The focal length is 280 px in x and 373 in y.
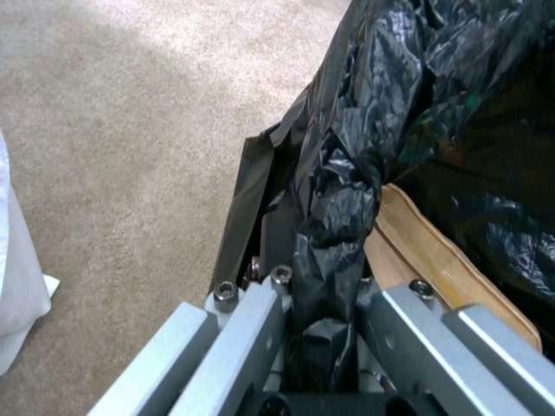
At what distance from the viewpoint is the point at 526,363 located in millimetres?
63

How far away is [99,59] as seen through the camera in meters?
0.62

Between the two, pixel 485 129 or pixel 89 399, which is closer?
pixel 485 129

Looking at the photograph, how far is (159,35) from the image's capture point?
0.72m

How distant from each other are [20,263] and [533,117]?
0.42 meters

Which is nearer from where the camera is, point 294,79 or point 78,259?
point 78,259

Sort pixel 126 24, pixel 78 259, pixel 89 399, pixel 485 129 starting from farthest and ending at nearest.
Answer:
pixel 126 24
pixel 78 259
pixel 89 399
pixel 485 129

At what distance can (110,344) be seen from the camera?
1.111ft

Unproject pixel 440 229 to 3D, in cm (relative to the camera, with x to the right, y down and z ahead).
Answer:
(11.8, 1.2, 20.3)

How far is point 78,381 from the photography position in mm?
312

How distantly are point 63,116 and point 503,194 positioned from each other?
0.64 meters

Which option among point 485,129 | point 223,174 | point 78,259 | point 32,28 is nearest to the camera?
point 485,129

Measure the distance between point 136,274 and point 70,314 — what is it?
8.0 centimetres

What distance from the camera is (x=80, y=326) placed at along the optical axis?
1.118ft

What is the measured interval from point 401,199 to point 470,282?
5.7 centimetres

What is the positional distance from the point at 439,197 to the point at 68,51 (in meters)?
0.75

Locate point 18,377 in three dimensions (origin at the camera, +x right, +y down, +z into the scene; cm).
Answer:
(-27.9, 13.8, 30.2)

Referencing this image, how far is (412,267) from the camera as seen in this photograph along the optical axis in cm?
18.6

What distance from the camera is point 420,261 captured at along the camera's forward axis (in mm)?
188

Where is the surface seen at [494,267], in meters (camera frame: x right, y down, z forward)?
(0.147, 0.031, 0.189)

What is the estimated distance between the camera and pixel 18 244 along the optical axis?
0.904 feet

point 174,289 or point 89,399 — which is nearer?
point 89,399

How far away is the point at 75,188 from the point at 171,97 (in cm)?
24.5
